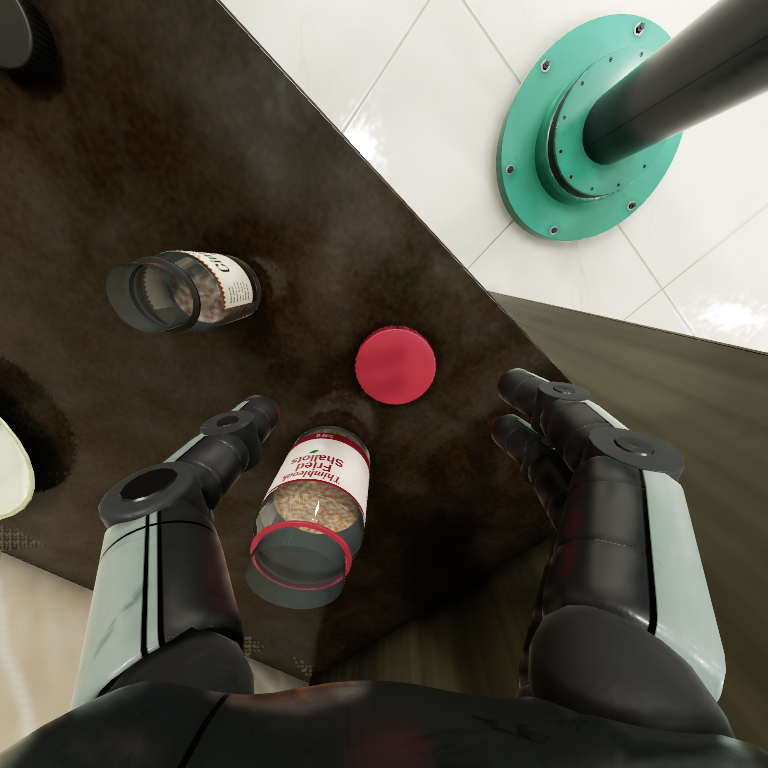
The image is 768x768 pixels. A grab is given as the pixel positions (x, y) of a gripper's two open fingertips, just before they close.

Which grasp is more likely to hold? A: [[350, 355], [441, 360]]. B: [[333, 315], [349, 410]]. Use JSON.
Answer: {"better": "A", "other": "misses"}

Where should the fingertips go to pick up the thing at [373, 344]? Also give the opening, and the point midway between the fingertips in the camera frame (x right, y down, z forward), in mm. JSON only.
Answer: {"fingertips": [[344, 367], [446, 360]], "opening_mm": 87, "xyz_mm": [10, -17, 232]}

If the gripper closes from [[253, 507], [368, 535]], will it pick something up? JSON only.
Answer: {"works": true}

